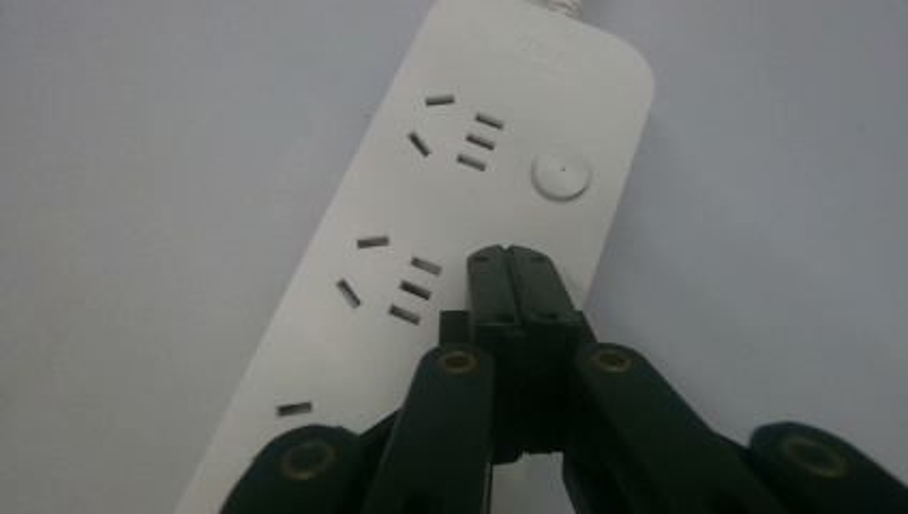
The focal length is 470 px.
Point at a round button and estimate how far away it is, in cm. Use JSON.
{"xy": [562, 174], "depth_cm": 11.7}
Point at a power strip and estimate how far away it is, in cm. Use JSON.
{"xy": [493, 157], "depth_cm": 11.9}
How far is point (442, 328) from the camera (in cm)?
9.6
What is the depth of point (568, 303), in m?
0.078
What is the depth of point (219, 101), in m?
0.154
